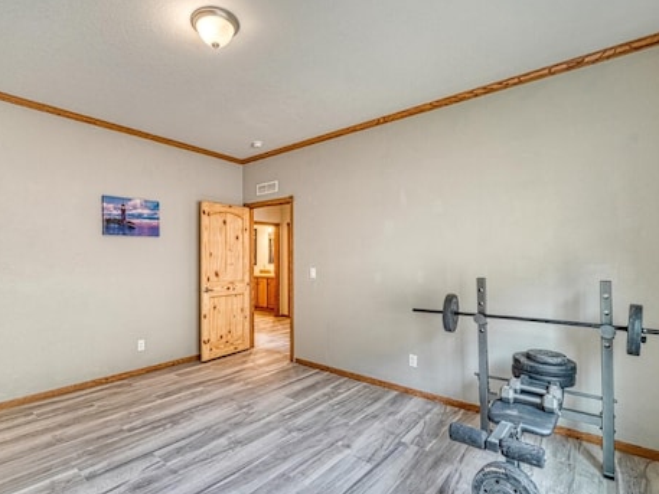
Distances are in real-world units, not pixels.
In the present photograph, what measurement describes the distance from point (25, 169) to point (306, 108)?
9.10 ft

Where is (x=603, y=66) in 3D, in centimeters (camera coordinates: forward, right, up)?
(290, 197, 131)

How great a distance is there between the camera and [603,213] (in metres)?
2.84

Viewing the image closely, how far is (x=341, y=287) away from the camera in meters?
4.26

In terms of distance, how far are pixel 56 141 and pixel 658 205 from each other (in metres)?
5.06

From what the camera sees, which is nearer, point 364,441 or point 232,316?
point 364,441

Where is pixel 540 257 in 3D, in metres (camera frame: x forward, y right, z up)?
(3.04, 1.65, -0.09)

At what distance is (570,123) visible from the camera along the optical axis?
2.99 meters

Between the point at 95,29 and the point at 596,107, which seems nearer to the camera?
the point at 95,29

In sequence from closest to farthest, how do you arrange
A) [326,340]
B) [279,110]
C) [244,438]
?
[244,438], [279,110], [326,340]

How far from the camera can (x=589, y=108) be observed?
293 centimetres

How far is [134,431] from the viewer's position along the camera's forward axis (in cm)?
263

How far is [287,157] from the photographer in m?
4.79

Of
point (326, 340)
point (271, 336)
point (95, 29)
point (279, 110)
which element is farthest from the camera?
point (271, 336)

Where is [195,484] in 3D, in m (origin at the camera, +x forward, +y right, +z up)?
(2.05, -0.83, -1.46)

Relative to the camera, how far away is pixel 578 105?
297 centimetres

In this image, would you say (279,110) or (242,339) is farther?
(242,339)

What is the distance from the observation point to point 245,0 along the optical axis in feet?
6.79

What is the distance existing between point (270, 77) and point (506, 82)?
1975mm

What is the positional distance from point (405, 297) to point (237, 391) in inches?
78.3

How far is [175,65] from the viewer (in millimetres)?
2675

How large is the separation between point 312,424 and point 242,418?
60 centimetres

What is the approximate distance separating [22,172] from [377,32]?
3.36m
